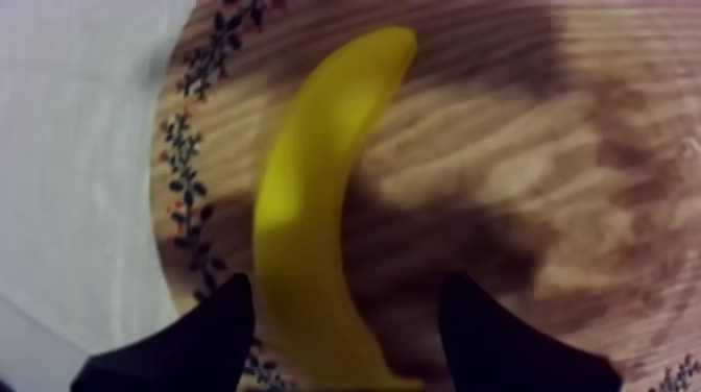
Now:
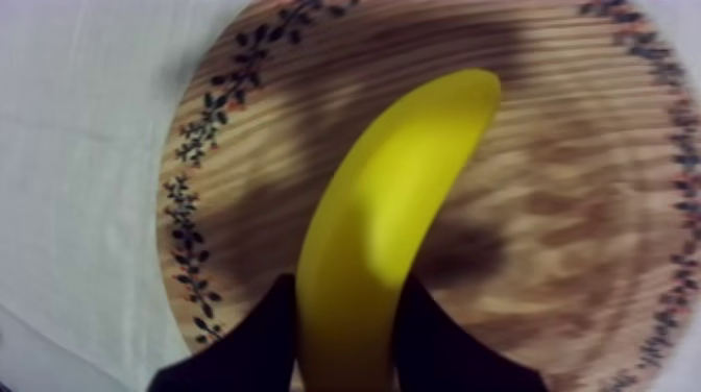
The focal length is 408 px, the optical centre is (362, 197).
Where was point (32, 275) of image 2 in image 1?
[14, 244]
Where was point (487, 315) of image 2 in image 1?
[551, 289]
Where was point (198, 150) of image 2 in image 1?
[204, 81]
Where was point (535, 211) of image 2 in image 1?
[605, 163]
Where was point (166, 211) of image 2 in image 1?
[162, 157]
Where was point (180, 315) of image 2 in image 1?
[177, 288]
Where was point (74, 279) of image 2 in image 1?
[57, 247]
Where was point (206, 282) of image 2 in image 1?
[208, 245]
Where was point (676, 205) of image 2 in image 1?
out of view
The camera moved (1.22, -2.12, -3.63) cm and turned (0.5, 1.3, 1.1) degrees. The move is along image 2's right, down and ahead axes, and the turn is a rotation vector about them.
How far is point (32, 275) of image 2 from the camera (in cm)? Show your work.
Match in image 1: (14, 244)
Lens distortion: too large to triangulate
Depth ≈ 22.4 cm
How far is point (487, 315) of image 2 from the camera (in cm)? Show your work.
Match in image 1: (551, 289)
Lens distortion: too large to triangulate
Depth ≈ 19.2 cm
